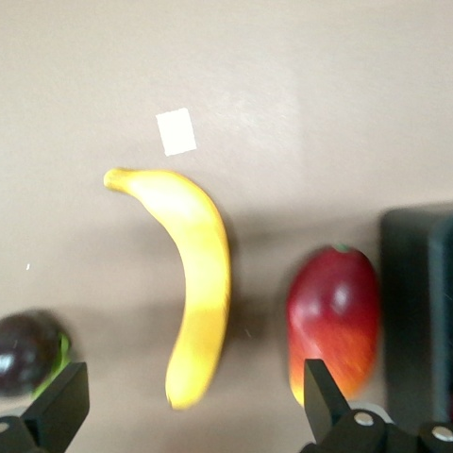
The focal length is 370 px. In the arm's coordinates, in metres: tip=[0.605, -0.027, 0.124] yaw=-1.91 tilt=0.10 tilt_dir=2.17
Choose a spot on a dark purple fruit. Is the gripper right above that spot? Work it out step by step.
Dark purple fruit: at (15, 354)
Going straight down, the gripper lands at: (214, 296)
Error right in the picture ≈ -0.140 m
Error up in the picture ≈ -0.038 m
Picture right, in the arm's axes = (cos(yaw), sin(yaw)) = (cos(-1.91), sin(-1.91)) = (-0.333, -0.943)
Picture up, in the arm's axes = (-sin(yaw), cos(yaw)) = (0.943, -0.333)
Move = error right * picture right + error up * picture up = -0.140 * (-0.333, -0.943) + (-0.038) * (0.943, -0.333) = (0.011, 0.145) m
Goal = tip + move = (0.605, -0.027) + (0.011, 0.145) = (0.616, 0.118) m
Length of the move = sqrt(0.011^2 + 0.145^2) = 0.145 m
Lined up (within 0.02 m)? 0.145 >= 0.02, so no
